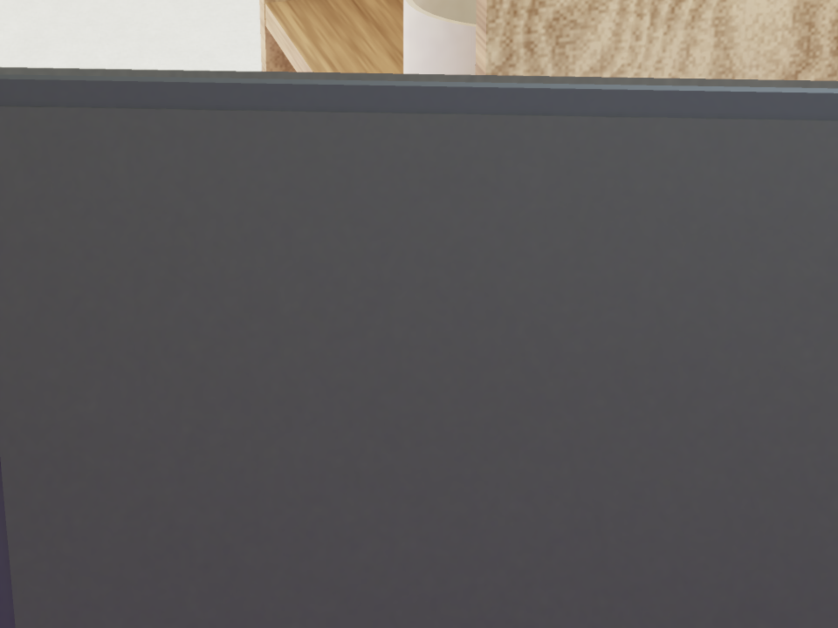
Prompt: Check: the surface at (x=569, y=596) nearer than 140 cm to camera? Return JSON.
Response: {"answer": true}

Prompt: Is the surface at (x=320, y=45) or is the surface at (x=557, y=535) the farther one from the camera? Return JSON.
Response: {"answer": "surface at (x=320, y=45)"}

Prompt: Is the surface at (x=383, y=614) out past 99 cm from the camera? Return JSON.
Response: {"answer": false}

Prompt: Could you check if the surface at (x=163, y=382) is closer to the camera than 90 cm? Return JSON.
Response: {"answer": true}

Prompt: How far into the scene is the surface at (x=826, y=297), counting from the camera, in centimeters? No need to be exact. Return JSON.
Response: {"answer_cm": 67}

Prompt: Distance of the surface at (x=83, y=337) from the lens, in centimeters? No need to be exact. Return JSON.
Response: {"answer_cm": 69}

